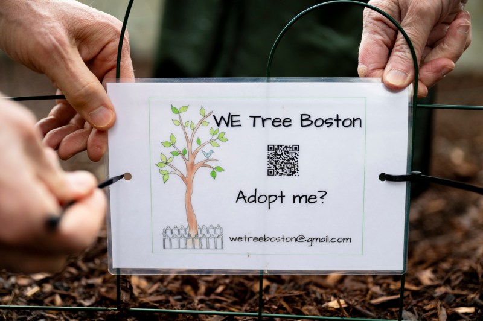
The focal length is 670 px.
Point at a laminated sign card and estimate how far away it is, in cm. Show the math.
Position in the image: (259, 175)
Edges: (111, 175), (406, 171)
Size in pixels = sqrt((406 - 111)^2 + (175 - 171)^2) = 295 px
Real size ≈ 21.4 cm
Depth = focal length * real size / size in pixels = 670 * 21.4 / 295 = 48.6 cm
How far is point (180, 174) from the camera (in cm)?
48.5
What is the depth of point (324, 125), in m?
0.479
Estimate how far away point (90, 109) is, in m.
0.475
